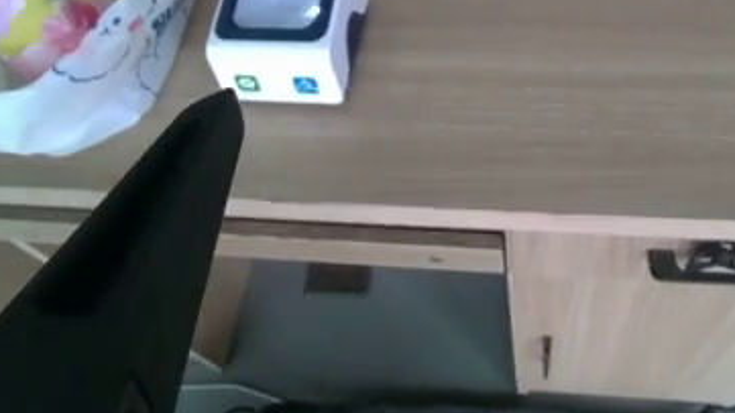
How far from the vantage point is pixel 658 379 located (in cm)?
78.7

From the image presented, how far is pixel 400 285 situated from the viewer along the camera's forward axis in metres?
1.145

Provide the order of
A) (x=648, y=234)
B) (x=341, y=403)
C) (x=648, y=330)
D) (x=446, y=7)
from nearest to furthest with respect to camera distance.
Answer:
(x=648, y=234) < (x=446, y=7) < (x=648, y=330) < (x=341, y=403)

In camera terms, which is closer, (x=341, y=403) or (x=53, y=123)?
(x=53, y=123)

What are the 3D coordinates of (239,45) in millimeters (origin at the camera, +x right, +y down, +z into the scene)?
(-89, -114, 473)

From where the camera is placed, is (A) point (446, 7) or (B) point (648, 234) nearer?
(B) point (648, 234)

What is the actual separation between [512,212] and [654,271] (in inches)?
5.10

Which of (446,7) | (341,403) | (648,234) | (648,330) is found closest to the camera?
(648,234)

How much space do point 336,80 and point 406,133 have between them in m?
0.063

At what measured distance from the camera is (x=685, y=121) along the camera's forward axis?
446mm

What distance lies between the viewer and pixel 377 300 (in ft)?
3.743

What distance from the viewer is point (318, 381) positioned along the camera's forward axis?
1.099m

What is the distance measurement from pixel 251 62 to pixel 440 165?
154 millimetres

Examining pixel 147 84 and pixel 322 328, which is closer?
pixel 147 84

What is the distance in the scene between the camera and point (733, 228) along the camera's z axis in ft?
1.363

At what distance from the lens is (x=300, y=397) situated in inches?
43.07

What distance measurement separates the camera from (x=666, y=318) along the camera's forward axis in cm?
60.1

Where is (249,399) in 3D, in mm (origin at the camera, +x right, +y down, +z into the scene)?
(-180, 301, 1108)

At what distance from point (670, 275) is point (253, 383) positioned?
2.590ft

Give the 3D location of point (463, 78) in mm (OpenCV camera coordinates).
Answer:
(73, -97, 492)

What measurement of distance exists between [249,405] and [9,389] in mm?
1079

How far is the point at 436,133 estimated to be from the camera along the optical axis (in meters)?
0.472

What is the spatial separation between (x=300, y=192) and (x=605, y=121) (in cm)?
22.1
